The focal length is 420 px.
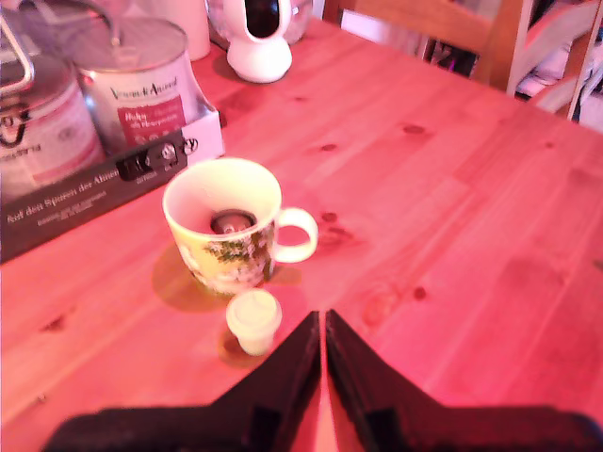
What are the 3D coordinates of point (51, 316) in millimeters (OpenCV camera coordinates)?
(-189, 65, 320)

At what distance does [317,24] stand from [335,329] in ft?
2.211

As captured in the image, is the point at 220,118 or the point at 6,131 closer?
the point at 6,131

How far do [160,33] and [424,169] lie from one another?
288 millimetres

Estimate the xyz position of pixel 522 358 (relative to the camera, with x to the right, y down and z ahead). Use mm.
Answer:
(161, 95, 316)

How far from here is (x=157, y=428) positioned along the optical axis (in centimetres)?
5.5

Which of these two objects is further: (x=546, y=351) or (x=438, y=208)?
(x=438, y=208)

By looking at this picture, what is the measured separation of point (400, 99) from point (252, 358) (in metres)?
0.389

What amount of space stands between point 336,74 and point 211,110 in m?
0.235

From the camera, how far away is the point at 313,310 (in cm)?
33.5

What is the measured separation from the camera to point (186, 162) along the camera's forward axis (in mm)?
421

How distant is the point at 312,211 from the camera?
40.6 centimetres

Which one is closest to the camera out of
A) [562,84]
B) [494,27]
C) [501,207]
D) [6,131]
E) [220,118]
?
[6,131]

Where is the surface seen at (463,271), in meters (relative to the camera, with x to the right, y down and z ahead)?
(0.137, 0.036, 0.368)

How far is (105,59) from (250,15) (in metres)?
0.227

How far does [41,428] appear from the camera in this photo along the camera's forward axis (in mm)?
268

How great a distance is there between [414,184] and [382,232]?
0.080m

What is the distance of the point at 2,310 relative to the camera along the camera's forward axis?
1.056ft

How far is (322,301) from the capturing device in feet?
1.115

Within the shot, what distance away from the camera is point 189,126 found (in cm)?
39.9

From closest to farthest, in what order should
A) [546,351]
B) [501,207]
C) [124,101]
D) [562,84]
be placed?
[546,351], [124,101], [501,207], [562,84]

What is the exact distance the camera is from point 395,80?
0.577 m

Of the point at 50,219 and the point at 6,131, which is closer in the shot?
the point at 6,131
